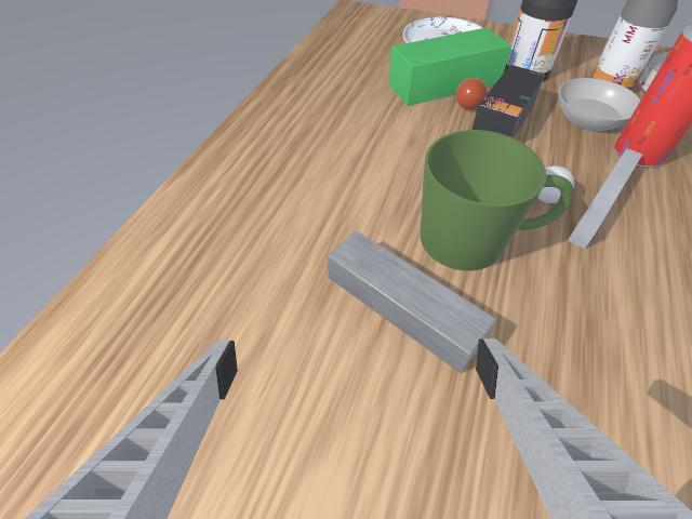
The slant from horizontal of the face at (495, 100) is 0°.
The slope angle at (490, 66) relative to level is 90°.
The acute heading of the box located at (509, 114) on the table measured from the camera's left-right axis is 58°.
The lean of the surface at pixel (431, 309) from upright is 90°.
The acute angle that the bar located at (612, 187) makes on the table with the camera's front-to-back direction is 39°.
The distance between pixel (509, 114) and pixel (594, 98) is 17.5 cm.
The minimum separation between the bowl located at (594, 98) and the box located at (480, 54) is 7.7 cm.
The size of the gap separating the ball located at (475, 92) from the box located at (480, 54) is 1.4 cm.
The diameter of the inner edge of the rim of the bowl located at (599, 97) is 9.1 cm.
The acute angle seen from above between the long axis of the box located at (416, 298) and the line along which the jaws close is 41°.
